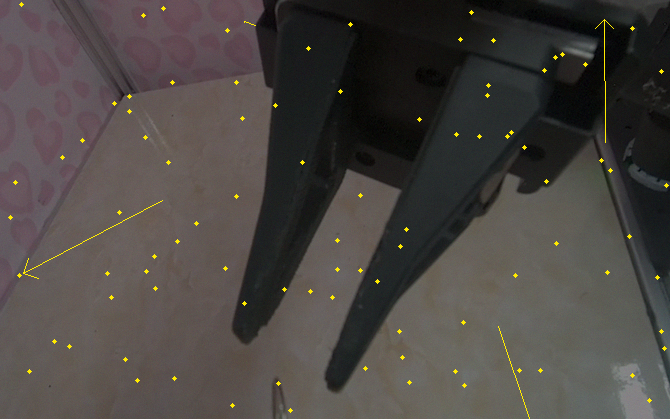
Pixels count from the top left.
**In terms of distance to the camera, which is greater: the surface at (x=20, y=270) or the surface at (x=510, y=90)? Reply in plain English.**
Between the surface at (x=20, y=270) and the surface at (x=510, y=90), the one lying at greater depth is the surface at (x=20, y=270).

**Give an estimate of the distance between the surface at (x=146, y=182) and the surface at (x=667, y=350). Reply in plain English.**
As the crow flies, the surface at (x=146, y=182) to the surface at (x=667, y=350) is 60 centimeters.

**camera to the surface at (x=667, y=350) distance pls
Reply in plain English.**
Seen from the camera, the surface at (x=667, y=350) lies at a depth of 37 centimeters.

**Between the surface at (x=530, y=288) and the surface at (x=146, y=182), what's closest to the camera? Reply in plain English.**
Checking the surface at (x=530, y=288) against the surface at (x=146, y=182), the one with less depth is the surface at (x=530, y=288).

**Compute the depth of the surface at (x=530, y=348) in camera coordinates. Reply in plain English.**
The camera is separated from the surface at (x=530, y=348) by 39 centimeters.

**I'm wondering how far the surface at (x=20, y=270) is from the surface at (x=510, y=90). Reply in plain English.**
From the surface at (x=510, y=90) to the surface at (x=20, y=270) it is 69 centimeters.

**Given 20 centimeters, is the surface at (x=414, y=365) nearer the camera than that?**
Nope

